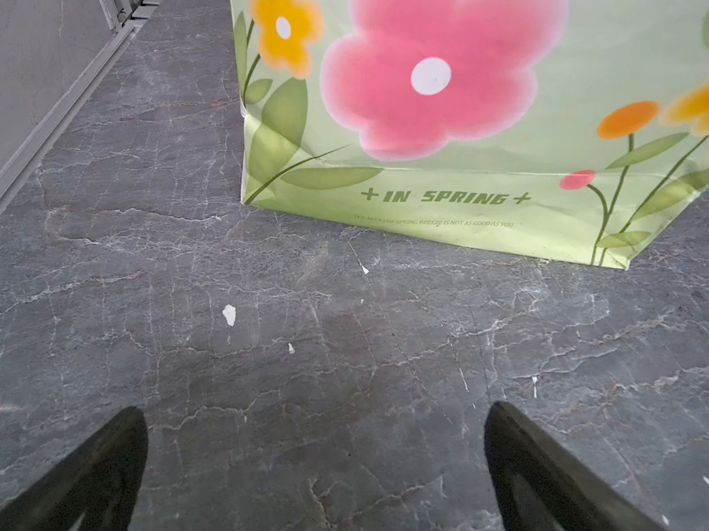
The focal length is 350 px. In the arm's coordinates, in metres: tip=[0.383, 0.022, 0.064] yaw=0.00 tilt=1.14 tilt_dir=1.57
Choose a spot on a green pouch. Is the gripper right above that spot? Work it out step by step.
Green pouch: at (513, 98)
Where the gripper would land: (313, 461)
Gap right in the image ~ 0.070 m
Gap up in the image ~ 0.089 m
Image right, in the arm's axes = (cos(yaw), sin(yaw)) = (cos(0.00), sin(0.00)) = (1.000, 0.000)
Image up, in the arm's axes = (-sin(yaw), cos(yaw)) = (0.000, 1.000)
Move = gap right * image right + gap up * image up = 0.070 * (1.000, 0.000) + 0.089 * (0.000, 1.000) = (0.070, 0.089) m
Target = tip + move = (0.383, 0.022) + (0.070, 0.089) = (0.453, 0.111) m
Distance to move = sqrt(0.070**2 + 0.089**2) = 0.113 m
Lined up (within 0.02 m)? 0.113 >= 0.02, so no
